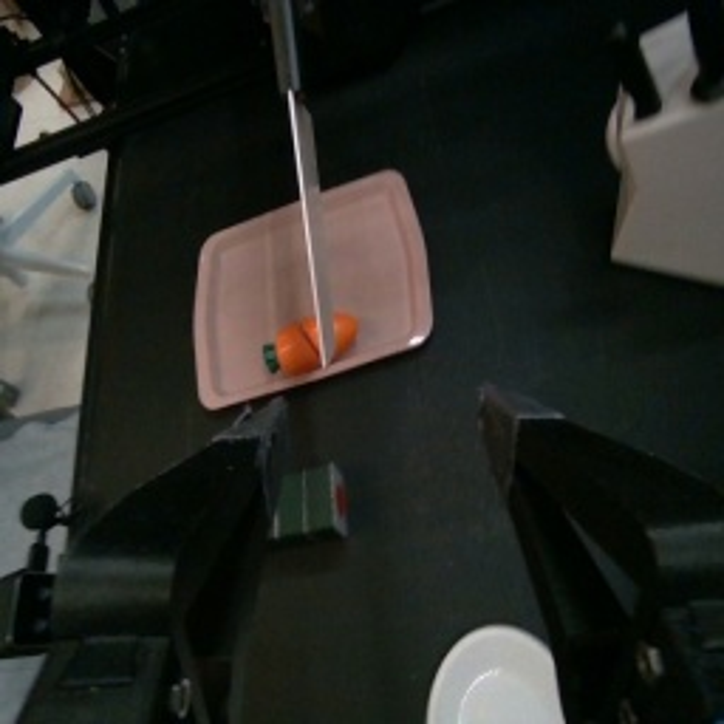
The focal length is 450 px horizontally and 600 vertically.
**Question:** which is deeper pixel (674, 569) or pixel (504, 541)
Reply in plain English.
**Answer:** I'd go with pixel (504, 541).

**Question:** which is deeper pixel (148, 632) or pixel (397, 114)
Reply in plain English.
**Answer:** I'd go with pixel (397, 114).

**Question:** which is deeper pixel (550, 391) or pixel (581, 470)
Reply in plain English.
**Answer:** I'd go with pixel (550, 391).

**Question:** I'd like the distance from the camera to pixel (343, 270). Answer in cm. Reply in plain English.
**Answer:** Its depth is about 43.1 cm.

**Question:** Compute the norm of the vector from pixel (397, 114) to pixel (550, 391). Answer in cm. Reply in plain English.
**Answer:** Around 28.0 cm, point to point.

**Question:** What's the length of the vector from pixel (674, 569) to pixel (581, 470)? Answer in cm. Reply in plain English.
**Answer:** Estimated: 2.3 cm.

